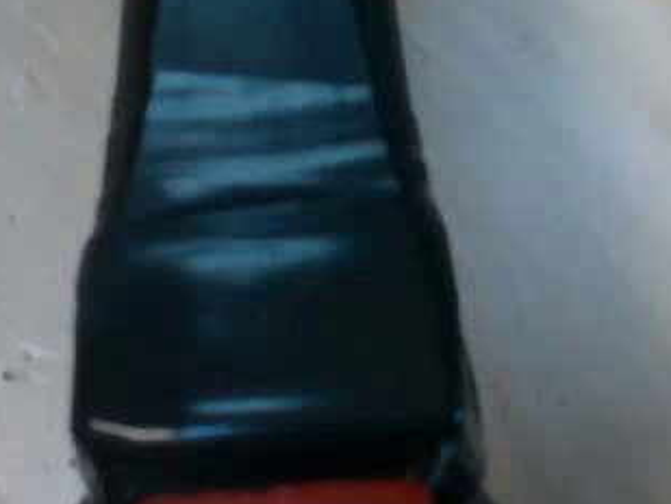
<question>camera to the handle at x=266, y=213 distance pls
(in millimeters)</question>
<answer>Maybe 90 millimeters.</answer>
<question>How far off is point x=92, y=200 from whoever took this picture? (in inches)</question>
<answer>I'd estimate 7.0 inches.</answer>
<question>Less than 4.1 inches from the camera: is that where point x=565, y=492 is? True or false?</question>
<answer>false</answer>
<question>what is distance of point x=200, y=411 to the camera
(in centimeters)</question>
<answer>Around 8.3 centimeters.</answer>
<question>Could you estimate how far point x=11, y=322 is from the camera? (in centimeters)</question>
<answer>It's about 17.5 centimeters away.</answer>
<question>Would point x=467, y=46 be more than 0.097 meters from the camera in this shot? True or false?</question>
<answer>true</answer>
